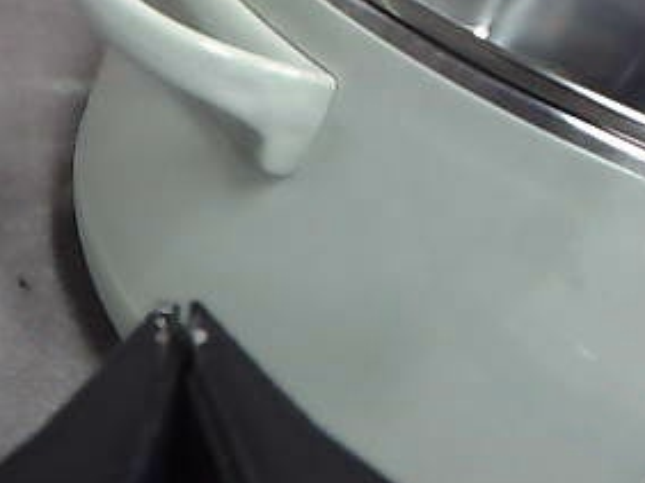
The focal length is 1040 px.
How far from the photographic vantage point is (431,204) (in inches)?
8.45

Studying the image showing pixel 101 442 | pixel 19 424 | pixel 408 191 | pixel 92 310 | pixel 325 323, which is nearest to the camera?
pixel 101 442

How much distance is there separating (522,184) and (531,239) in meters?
0.012

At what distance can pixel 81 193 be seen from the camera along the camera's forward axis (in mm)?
302

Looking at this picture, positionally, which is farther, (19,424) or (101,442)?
(19,424)

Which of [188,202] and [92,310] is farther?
[92,310]

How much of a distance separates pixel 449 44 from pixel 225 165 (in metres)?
0.063

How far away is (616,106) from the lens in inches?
7.85

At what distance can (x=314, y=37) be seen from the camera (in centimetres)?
21.8

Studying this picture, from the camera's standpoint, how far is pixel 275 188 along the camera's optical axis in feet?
0.763

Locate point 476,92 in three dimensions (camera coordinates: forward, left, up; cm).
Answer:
(20.2, -2.9, 2.9)

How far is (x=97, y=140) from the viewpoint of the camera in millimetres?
290

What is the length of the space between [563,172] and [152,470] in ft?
0.398

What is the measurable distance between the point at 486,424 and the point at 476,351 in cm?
1.8

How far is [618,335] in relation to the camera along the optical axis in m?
0.215

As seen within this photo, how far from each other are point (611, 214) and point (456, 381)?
0.050 meters

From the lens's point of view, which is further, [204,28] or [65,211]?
[65,211]

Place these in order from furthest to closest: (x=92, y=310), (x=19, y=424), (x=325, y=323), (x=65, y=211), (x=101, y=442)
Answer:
1. (x=65, y=211)
2. (x=92, y=310)
3. (x=19, y=424)
4. (x=325, y=323)
5. (x=101, y=442)

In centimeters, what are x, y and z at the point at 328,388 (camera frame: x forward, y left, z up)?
(24.2, -0.1, -3.3)

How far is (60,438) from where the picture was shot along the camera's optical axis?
0.094 meters

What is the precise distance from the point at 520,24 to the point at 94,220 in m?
0.160

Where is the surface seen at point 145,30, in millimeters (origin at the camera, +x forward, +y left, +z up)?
(216, 37, 45)

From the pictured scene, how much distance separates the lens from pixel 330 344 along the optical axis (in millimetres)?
237
